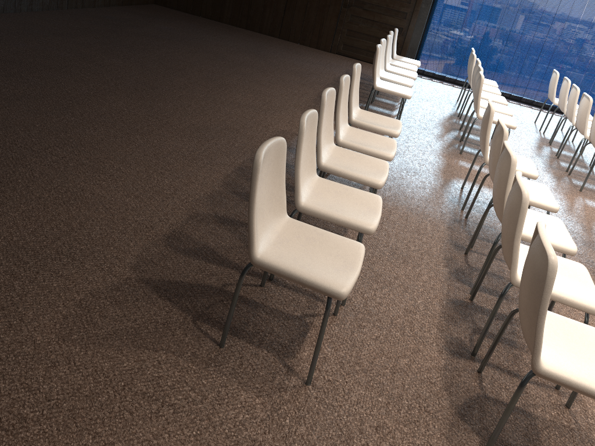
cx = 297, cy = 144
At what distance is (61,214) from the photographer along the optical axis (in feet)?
9.57

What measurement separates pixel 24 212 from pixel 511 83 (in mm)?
8683

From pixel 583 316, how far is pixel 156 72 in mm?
4839

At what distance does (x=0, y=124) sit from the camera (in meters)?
3.81

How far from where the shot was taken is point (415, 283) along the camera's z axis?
3.08 m

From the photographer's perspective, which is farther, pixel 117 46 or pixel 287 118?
pixel 117 46

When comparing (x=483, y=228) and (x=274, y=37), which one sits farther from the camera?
(x=274, y=37)

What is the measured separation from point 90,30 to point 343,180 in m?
4.82

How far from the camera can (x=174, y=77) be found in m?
5.97

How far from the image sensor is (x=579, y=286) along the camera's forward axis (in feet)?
8.37

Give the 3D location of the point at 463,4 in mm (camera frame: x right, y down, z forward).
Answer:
(3021, -2532, 9241)

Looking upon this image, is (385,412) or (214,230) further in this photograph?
(214,230)

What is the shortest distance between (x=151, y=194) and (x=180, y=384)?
5.06ft

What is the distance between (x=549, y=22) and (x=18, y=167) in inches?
344

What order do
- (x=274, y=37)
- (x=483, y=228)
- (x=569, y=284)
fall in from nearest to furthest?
(x=569, y=284) → (x=483, y=228) → (x=274, y=37)

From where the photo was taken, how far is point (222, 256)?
2886 millimetres

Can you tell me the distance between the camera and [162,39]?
7.73 metres

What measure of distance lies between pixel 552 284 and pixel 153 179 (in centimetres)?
260

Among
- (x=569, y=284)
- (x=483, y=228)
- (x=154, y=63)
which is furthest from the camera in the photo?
(x=154, y=63)

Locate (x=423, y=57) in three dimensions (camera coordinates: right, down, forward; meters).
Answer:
(2.41, -1.66, 9.69)

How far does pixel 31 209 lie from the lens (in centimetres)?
289

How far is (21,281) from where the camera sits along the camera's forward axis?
2.35 meters

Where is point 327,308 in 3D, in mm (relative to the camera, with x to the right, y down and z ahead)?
(121, 664, 2056)
